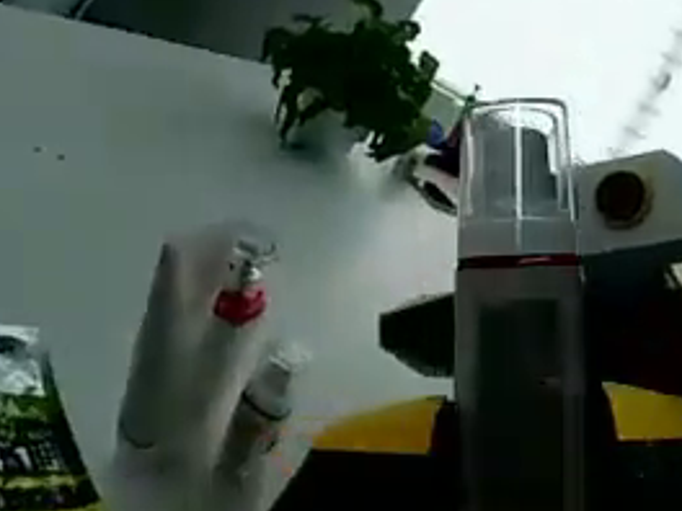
Prompt: Say the depth of the spot at (91, 194).
A) 101.0 cm
B) 175.0 cm
C) 58.3 cm
D) 303.2 cm
Response: C) 58.3 cm

Prompt: Please tell me the depth of the spot at (228, 140) as seen from the camera.
A) 52.4 cm
B) 95.0 cm
C) 16.0 cm
D) 28.9 cm
Response: B) 95.0 cm

Prompt: Which is the closer of the two, the spot at (528, 290) or the spot at (262, 163)?
A) the spot at (262, 163)
B) the spot at (528, 290)
Response: B) the spot at (528, 290)

Prompt: Where along the depth axis is the spot at (517, 132), counting from the camera?
A) 7.9 cm
B) 11.9 cm
Response: B) 11.9 cm

Prompt: Hey, which is nearer the camera, the spot at (89, 176) or the spot at (362, 37)?
A) the spot at (362, 37)
B) the spot at (89, 176)
Response: B) the spot at (89, 176)

